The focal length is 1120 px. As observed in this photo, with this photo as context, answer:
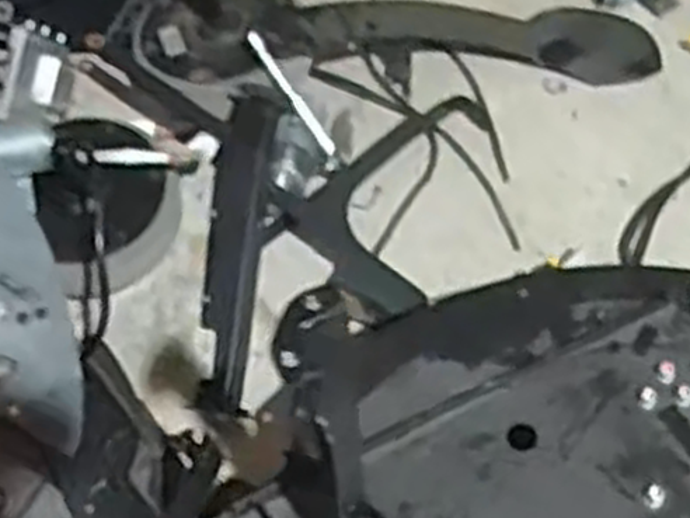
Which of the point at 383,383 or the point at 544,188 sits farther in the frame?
the point at 544,188

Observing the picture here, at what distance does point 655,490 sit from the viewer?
69.8cm

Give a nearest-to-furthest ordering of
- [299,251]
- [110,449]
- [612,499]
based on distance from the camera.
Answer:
[612,499] < [110,449] < [299,251]

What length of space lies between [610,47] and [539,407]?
1.433 feet

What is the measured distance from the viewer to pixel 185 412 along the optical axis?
833mm

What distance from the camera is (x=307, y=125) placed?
0.934 metres

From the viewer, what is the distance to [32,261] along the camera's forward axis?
766 mm

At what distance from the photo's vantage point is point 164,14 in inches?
38.25

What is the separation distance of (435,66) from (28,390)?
47.2 centimetres

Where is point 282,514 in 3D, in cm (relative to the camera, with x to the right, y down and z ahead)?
(-3.8, 15.6, 68.8)

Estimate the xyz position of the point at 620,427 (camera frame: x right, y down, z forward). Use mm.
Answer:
(179, 109, 723)

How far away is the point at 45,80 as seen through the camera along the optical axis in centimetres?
92.2

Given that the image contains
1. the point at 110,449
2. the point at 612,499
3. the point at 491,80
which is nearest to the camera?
the point at 612,499

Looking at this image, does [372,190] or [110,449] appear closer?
[110,449]

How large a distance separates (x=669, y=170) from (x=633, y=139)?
43mm

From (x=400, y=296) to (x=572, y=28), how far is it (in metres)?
0.330

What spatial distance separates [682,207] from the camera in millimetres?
936

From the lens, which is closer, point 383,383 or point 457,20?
point 383,383

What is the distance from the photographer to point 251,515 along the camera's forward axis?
0.697 m

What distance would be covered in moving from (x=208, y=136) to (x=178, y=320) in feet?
0.496

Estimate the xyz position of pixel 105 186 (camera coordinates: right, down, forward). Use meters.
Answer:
(-0.172, -0.052, 0.819)

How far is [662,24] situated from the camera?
1042mm

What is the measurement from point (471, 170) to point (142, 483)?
0.383 m
